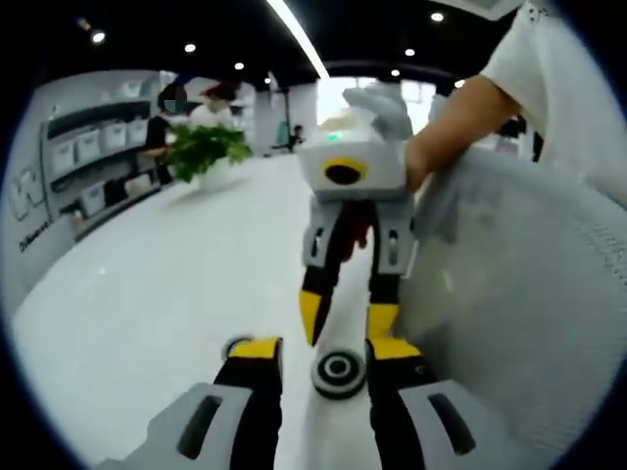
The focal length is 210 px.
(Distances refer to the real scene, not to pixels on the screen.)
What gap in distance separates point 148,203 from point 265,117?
14.454ft

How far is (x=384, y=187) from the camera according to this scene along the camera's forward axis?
137 mm

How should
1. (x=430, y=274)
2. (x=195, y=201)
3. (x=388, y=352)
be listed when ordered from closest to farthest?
(x=388, y=352), (x=430, y=274), (x=195, y=201)

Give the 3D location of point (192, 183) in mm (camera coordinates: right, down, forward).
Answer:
(-738, -331, 1014)

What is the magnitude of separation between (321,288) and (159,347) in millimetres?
197

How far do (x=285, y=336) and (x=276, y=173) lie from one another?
88.0 cm

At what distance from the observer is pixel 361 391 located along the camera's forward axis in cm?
13.2

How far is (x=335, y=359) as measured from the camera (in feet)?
0.468

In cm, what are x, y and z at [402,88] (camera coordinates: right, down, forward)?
(194.4, -359.9, 367.9)

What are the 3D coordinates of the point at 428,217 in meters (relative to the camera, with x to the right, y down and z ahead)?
(0.137, -0.029, 0.238)

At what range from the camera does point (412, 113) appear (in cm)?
392.3

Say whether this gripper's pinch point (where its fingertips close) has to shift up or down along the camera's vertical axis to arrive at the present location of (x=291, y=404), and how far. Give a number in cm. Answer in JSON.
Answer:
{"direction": "down", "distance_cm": 6.9}

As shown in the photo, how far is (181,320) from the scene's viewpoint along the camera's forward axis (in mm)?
196

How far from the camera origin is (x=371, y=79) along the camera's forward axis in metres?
3.719

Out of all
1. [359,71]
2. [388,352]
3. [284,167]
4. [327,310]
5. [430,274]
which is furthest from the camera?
[359,71]

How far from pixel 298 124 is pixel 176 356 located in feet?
17.024

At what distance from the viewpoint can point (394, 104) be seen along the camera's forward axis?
0.344ft

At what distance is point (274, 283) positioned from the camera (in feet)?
0.849

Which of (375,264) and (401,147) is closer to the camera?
(401,147)

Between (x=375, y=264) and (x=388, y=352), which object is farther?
(x=375, y=264)

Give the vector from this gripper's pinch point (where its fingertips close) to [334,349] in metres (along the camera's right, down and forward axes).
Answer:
(0.008, 0.029, 0.037)

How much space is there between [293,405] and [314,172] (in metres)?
0.175

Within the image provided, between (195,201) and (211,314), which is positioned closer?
(211,314)

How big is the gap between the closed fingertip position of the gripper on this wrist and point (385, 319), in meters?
0.049

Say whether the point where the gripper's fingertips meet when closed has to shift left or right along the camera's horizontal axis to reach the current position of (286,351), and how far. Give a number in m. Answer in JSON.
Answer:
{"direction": "left", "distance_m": 0.034}

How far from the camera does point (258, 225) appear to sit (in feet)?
1.377

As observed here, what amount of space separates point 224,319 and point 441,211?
28.0 cm
